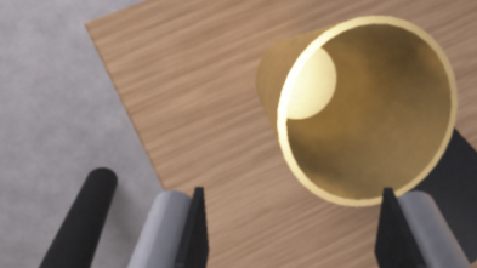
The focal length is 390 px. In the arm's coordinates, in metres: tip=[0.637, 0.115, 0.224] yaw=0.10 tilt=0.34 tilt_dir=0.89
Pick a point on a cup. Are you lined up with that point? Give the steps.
Cup: at (359, 107)
Spot straight below the gripper: (219, 99)
Error right in the image ≈ 0.078 m
Error up in the image ≈ -0.002 m
Image right, in the arm's axes = (cos(yaw), sin(yaw)) = (cos(0.10), sin(0.10)) = (0.995, 0.100)
Image up, in the arm's axes = (-sin(yaw), cos(yaw)) = (-0.100, 0.995)
Move = error right * image right + error up * image up = 0.078 * (0.995, 0.100) + (-0.002) * (-0.100, 0.995) = (0.078, 0.006) m
Goal = tip + move = (0.637, 0.115) + (0.078, 0.006) = (0.715, 0.121) m
Length of the move = sqrt(0.078^2 + 0.006^2) = 0.078 m
Lined up (within 0.02 m)? 0.078 >= 0.02, so no
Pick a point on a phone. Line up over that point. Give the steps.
Phone: at (470, 197)
Spot straight below the gripper: (219, 99)
Error right in the image ≈ 0.188 m
Error up in the image ≈ -0.084 m
Image right, in the arm's axes = (cos(yaw), sin(yaw)) = (cos(0.10), sin(0.10)) = (0.995, 0.100)
Image up, in the arm's axes = (-sin(yaw), cos(yaw)) = (-0.100, 0.995)
Move = error right * image right + error up * image up = 0.188 * (0.995, 0.100) + (-0.084) * (-0.100, 0.995) = (0.195, -0.065) m
Goal = tip + move = (0.637, 0.115) + (0.195, -0.065) = (0.832, 0.050) m
Length of the move = sqrt(0.195^2 + (-0.065)^2) = 0.206 m
Already lined up (within 0.02 m)? 0.206 >= 0.02, so no
